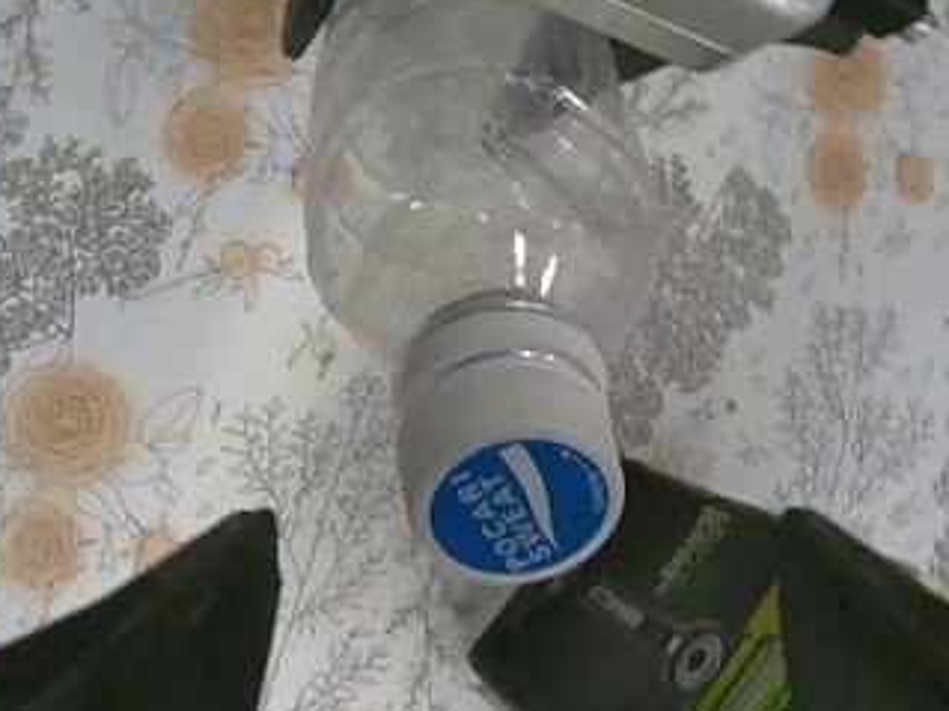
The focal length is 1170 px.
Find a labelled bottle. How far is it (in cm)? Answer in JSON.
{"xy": [486, 221], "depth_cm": 17.5}
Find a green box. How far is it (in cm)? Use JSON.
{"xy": [644, 661], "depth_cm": 34.9}
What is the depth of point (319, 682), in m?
0.422
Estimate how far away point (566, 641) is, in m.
0.395
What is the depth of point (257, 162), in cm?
39.8
